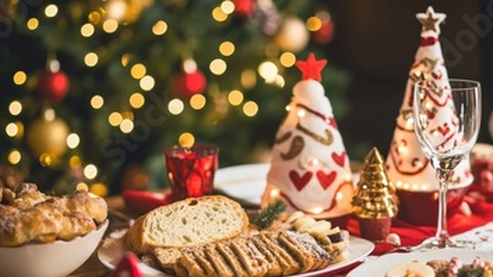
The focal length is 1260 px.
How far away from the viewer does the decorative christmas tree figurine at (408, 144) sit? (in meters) 1.555 meters
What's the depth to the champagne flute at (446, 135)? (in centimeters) 141.5 centimeters
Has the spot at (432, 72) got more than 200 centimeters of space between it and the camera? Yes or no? no
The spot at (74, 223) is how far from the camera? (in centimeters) 130.1 centimeters
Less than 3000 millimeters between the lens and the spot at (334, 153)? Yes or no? yes
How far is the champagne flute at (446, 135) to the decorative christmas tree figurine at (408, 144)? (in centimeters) 14.3 centimeters
